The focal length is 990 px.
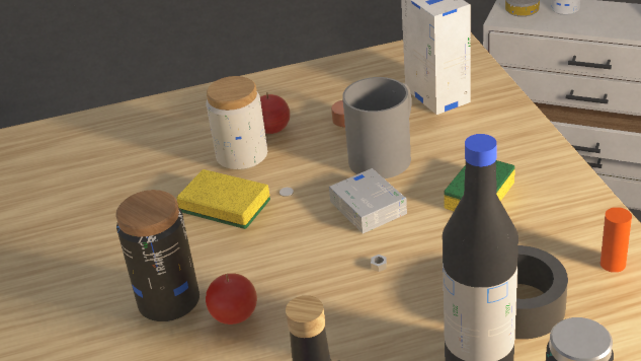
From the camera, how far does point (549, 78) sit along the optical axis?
250.4cm

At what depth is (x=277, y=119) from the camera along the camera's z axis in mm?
1487

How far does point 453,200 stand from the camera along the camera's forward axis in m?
1.320

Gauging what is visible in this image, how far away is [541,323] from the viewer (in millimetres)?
1129

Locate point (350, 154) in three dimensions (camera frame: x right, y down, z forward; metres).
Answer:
(0.043, -0.037, 1.409)

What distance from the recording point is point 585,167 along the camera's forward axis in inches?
54.51

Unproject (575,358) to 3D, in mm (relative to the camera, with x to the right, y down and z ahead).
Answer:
(234, 163, 919)

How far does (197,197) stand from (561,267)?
0.500 m

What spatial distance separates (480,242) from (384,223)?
358mm

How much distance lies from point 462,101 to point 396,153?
0.203m

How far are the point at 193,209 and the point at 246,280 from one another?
21.5 centimetres

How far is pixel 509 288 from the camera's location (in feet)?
3.327

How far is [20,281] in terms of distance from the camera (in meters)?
1.296

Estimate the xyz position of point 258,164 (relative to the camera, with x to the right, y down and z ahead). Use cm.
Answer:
(-9.1, -2.3, 145.9)

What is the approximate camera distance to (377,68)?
1.649 meters

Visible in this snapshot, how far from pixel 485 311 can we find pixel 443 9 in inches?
22.23

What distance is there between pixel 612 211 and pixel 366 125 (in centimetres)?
34.8

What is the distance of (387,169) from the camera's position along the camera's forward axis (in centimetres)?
139.6
